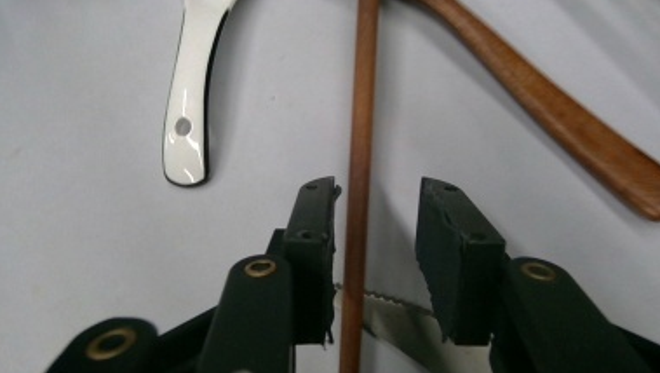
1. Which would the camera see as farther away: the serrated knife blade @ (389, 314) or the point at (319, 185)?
the serrated knife blade @ (389, 314)
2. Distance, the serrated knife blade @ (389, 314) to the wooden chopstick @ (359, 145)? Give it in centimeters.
~5.5 cm
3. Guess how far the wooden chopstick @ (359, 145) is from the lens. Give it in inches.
~5.0 in
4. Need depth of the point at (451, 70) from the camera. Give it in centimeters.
~13.5 cm
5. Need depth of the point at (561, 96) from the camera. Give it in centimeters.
~12.0 cm
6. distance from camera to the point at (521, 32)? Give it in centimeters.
~13.5 cm
